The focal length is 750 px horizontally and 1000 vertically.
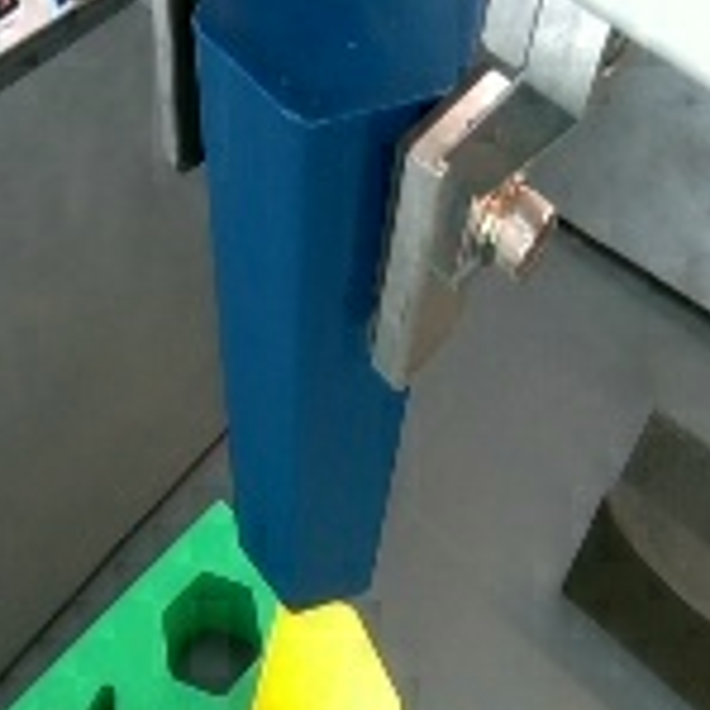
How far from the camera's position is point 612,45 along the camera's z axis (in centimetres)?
10.0

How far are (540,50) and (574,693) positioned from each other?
38.4 cm

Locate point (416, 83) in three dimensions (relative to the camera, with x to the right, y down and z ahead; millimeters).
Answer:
(10, -33, 124)

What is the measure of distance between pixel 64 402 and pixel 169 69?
31.4 centimetres

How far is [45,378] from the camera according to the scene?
41.5 centimetres

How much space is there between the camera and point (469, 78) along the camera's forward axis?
123 millimetres

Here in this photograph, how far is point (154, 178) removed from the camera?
466mm

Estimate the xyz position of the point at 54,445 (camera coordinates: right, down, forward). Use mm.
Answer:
(-175, 40, 417)

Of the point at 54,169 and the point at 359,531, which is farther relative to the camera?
the point at 54,169

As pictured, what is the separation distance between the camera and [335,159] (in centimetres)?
12.3

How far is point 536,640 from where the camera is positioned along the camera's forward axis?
0.448 meters

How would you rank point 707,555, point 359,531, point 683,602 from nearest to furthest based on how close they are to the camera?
point 359,531
point 683,602
point 707,555

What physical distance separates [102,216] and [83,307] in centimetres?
4.4

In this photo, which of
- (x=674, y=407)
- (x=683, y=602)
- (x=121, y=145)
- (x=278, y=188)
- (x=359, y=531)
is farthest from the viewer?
(x=674, y=407)

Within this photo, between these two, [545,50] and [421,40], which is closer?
[545,50]

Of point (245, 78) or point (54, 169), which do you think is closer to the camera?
point (245, 78)

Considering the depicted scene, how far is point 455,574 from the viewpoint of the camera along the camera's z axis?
0.465 m

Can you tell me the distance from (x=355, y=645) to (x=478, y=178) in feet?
0.789

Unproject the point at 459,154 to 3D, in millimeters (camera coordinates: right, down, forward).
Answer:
(15, -22, 113)

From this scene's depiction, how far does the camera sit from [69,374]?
1.393ft

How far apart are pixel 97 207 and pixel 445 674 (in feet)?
0.955

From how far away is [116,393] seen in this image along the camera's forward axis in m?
0.444
